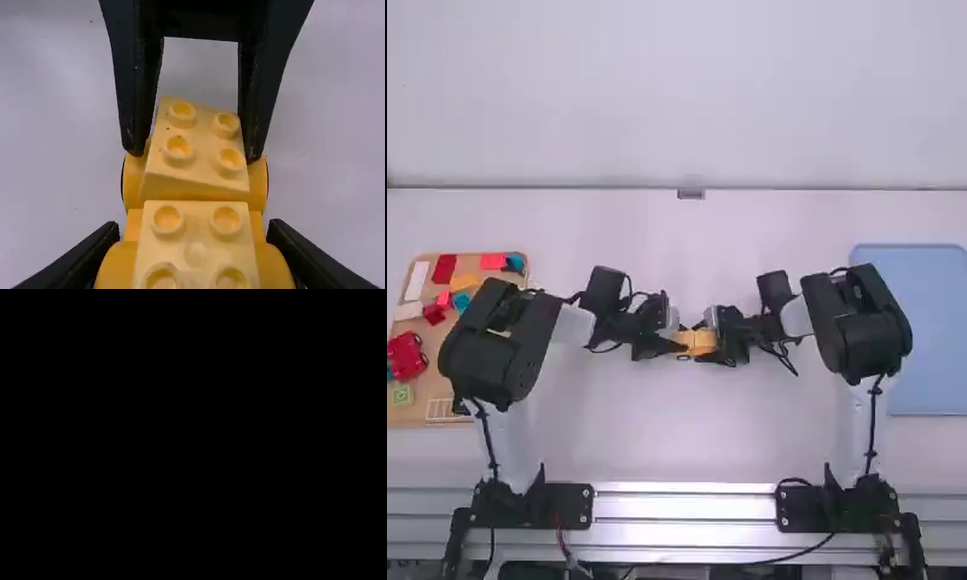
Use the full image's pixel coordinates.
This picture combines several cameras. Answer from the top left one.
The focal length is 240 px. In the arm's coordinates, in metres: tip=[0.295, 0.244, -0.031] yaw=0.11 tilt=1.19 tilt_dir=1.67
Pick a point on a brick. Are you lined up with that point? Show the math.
Brick: at (198, 145)
Spot straight below the gripper: (195, 234)
Offset right in the picture ~ 0.001 m
Offset up in the picture ~ 0.015 m
Picture right, in the arm's axes = (cos(yaw), sin(yaw)) = (cos(0.11), sin(0.11)) = (0.994, 0.110)
Picture up, in the arm's axes = (-sin(yaw), cos(yaw)) = (-0.110, 0.994)
Move = offset right * picture right + offset up * picture up = 0.001 * (0.994, 0.110) + 0.015 * (-0.110, 0.994) = (-0.001, 0.015) m
Goal = tip + move = (0.295, 0.244) + (-0.001, 0.015) = (0.294, 0.259) m
Length of the move = sqrt((-0.001)**2 + 0.015**2) = 0.015 m
Lined up (within 0.02 m)? 0.015 < 0.02, so yes
